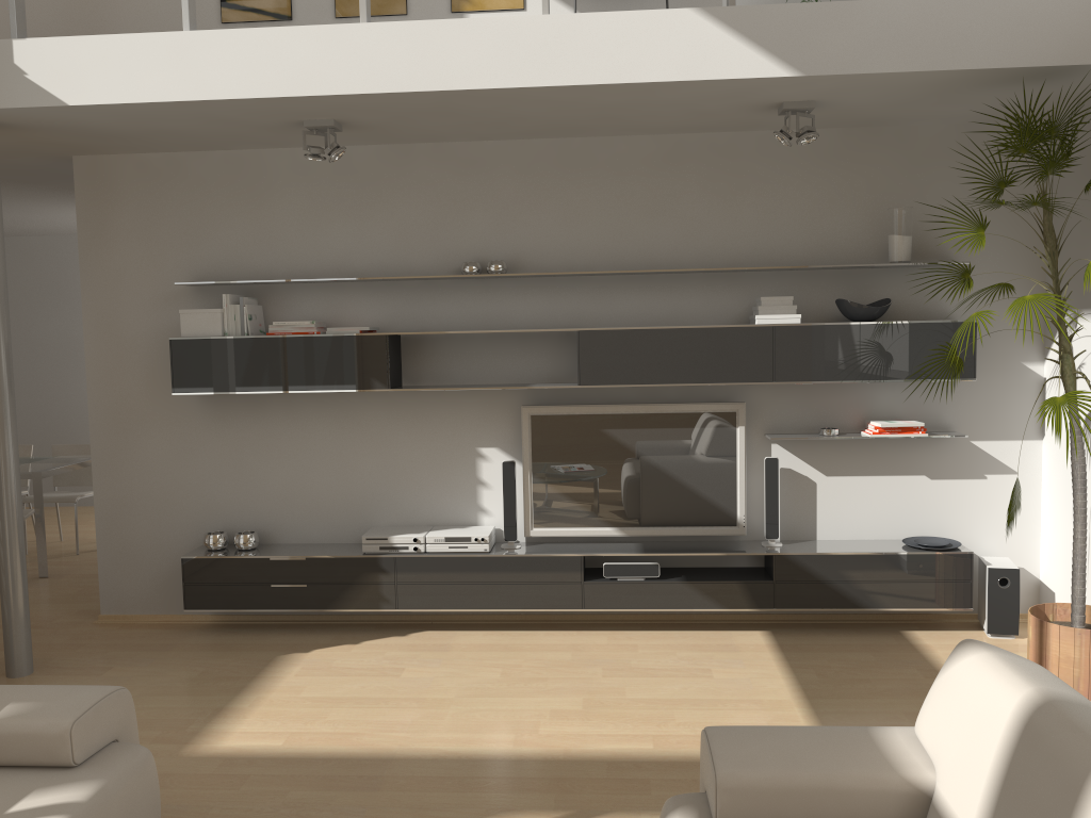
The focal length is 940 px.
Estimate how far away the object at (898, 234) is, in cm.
498.2
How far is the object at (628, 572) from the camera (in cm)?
508.9
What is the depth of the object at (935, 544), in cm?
504.5
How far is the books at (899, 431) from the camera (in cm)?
504.5
